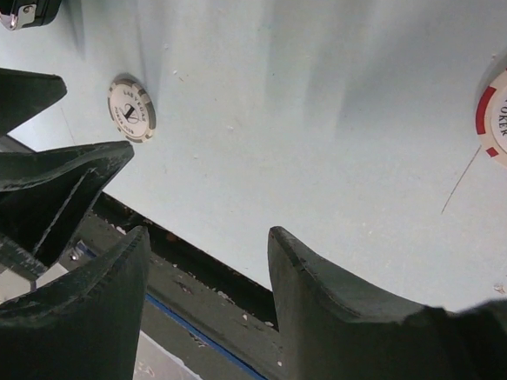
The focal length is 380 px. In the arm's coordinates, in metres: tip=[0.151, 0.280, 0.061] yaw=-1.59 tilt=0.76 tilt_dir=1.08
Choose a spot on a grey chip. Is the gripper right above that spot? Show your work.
Grey chip: at (131, 110)
Where the gripper would land: (279, 179)
Gap right in the image ≈ -0.101 m
Gap up in the image ≈ 0.014 m
Image right, in the arm's axes = (cos(yaw), sin(yaw)) = (cos(-1.59), sin(-1.59)) = (-0.019, -1.000)
Image up, in the arm's axes = (-sin(yaw), cos(yaw)) = (1.000, -0.019)
Move = gap right × image right + gap up × image up = -0.101 × (-0.019, -1.000) + 0.014 × (1.000, -0.019) = (0.016, 0.101) m
Target = tip + move = (0.151, 0.280) + (0.016, 0.101) = (0.167, 0.381) m
Length of the move = √(0.016² + 0.101²) = 0.102 m
Lined up (within 0.02 m)? 0.102 ≥ 0.02, so no
